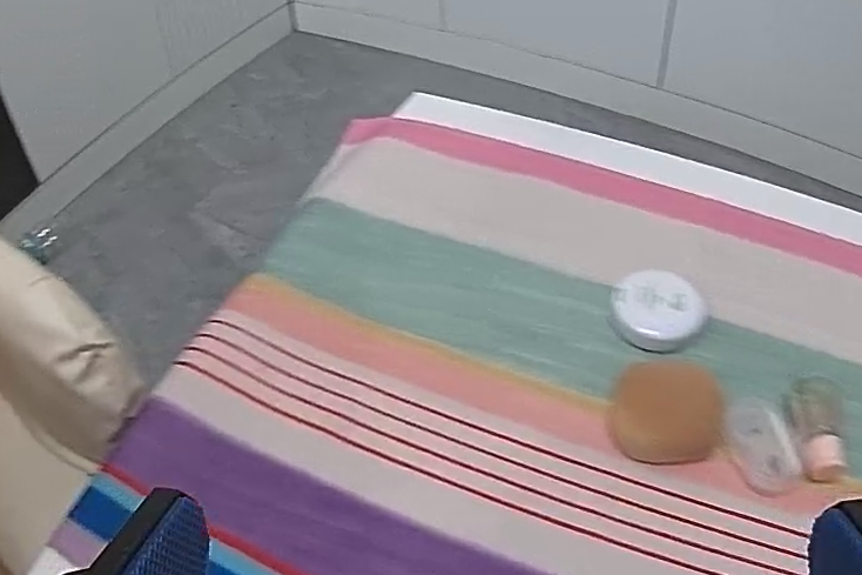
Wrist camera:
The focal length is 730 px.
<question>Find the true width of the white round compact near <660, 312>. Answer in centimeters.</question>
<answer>6.1 centimeters</answer>
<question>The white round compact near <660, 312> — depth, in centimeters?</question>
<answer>43.3 centimeters</answer>
